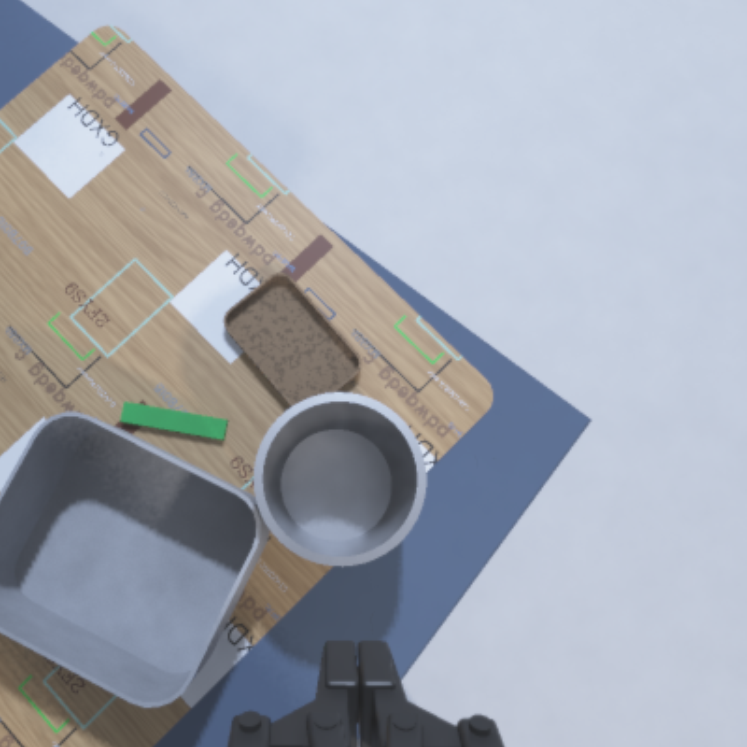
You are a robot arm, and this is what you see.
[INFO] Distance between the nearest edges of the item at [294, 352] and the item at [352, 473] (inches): 0.3 inches
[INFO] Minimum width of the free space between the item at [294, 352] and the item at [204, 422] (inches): 1.4 inches
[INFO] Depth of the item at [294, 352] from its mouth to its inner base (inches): 0.3 inches
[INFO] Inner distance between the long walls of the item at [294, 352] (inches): 2.0 inches
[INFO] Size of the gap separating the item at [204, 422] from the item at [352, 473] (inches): 1.4 inches
